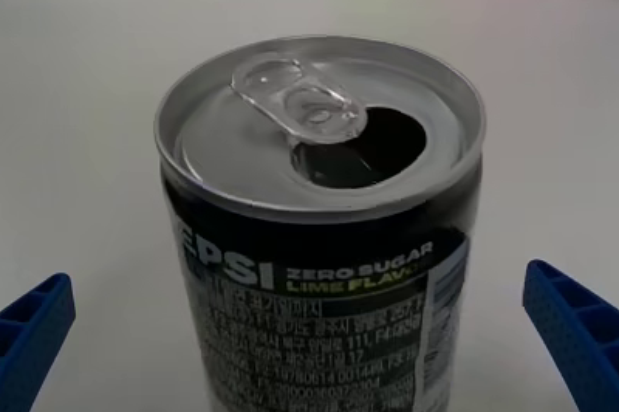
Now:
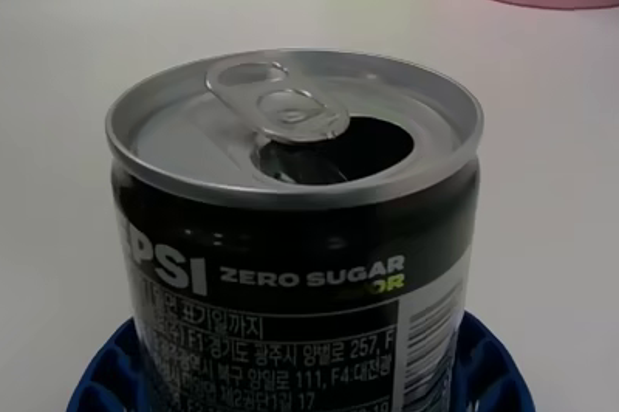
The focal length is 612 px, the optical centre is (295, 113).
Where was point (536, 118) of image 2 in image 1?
[525, 82]
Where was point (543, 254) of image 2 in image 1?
[523, 194]
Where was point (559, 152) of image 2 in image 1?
[544, 111]
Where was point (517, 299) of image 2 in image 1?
[498, 230]
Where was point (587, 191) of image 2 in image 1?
[567, 143]
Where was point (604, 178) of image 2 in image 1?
[583, 133]
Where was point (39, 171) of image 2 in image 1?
[74, 125]
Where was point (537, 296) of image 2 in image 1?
[515, 228]
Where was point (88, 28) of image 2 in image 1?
[113, 3]
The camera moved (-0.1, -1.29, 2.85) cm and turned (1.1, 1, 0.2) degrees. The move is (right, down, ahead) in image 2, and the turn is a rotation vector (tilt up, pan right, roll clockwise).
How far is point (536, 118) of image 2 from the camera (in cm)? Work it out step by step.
Same point in image 1: (525, 82)
Lens distortion: small
Corrected for the turn = (525, 82) rotated by (-1.1, -1, -0.2) degrees = (513, 93)
Shift in y = 93 - 118 = -25 px
Pixels from centre = 93 - 113 = -20 px
Depth = (focal length * move down - pixels from centre * move ahead) / shift = (612 * (-1.29) - (-20) * 2.85) / (-25) = (-789.48 - (-57)) / (-25) = -732.48 / (-25) = 29.3 cm
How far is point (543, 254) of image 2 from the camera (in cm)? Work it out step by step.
Same point in image 1: (523, 194)
Lens distortion: small
Corrected for the turn = (523, 194) rotated by (-1.1, -1, -0.2) degrees = (512, 205)
Shift in y = 205 - 254 = -49 px
Pixels from centre = 205 - 113 = 92 px
Depth = (focal length * move down - pixels from centre * move ahead) / shift = (612 * (-1.29) - 92 * 2.85) / (-49) = (-789.48 - 262.2) / (-49) = -1051.68 / (-49) = 21.5 cm
